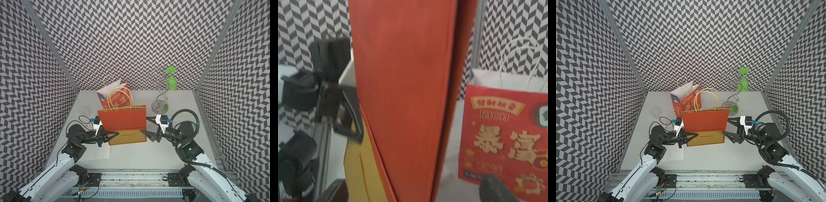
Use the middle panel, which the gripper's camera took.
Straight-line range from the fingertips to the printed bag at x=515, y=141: 38.9 cm.
